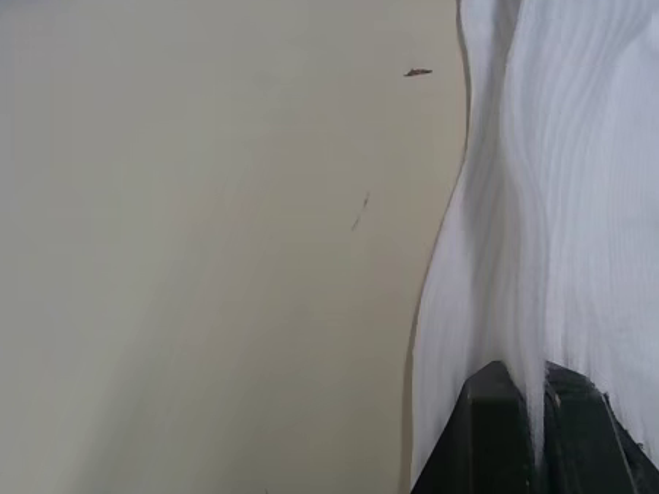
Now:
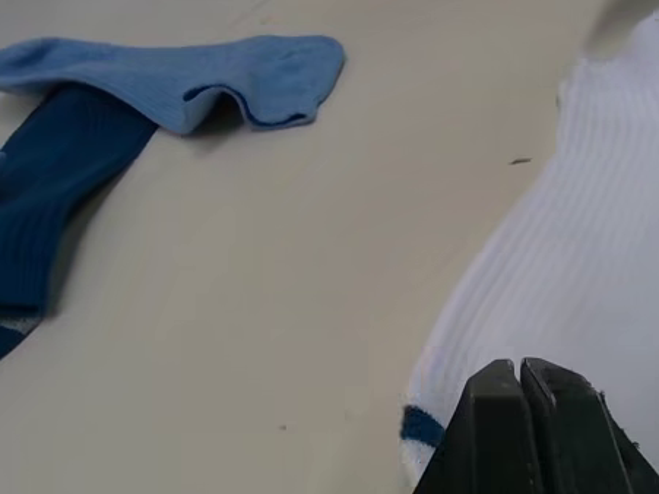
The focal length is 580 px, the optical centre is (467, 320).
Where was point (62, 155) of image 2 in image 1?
out of view
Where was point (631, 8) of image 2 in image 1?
out of view
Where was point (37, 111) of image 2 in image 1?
out of view
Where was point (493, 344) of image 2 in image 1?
hidden
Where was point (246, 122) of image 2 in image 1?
out of view
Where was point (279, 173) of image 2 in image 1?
[21, 88]
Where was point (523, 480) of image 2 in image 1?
on the gripper
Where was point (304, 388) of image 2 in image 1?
[187, 479]
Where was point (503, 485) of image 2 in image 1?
on the gripper
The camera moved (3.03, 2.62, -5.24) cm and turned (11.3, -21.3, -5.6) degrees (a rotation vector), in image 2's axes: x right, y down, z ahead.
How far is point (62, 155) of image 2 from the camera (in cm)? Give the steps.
Match in image 1: out of view, so can't triangulate
Depth ~ 24.8 cm
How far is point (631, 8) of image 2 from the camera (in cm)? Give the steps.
Match in image 1: out of view, so can't triangulate
Depth ~ 27.2 cm
